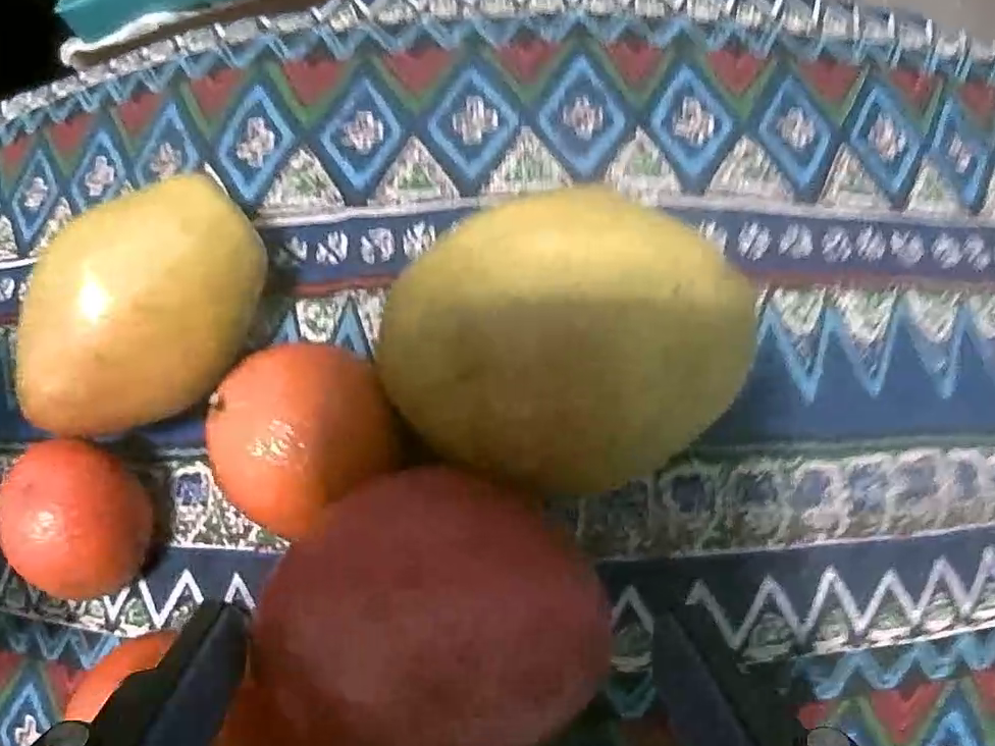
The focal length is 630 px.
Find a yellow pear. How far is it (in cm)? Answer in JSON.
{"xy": [142, 295], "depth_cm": 13.8}
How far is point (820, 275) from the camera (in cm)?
16.2
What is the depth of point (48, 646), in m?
0.17
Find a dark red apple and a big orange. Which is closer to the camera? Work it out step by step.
Dark red apple: at (430, 635), depth ≈ 9.7 cm
Big orange: at (300, 423), depth ≈ 13.6 cm
Comparison: 9.7 < 13.6
Closer: dark red apple
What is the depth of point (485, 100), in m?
0.18
